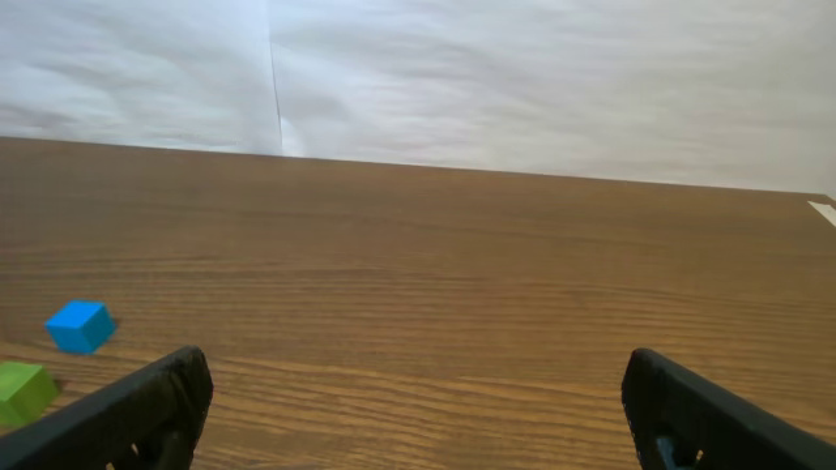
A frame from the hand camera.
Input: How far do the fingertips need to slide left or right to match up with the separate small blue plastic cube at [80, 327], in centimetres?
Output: 24.2 cm left.
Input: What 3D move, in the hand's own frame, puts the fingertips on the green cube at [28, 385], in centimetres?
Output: 23.7 cm left / 12.6 cm down / 10.7 cm forward.
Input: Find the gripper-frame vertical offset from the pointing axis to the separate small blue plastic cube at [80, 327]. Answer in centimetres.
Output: 12.4 cm down.
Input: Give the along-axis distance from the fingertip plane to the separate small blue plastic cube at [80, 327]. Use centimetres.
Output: ~15.8 cm.
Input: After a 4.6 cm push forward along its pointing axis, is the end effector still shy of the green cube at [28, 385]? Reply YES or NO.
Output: YES.
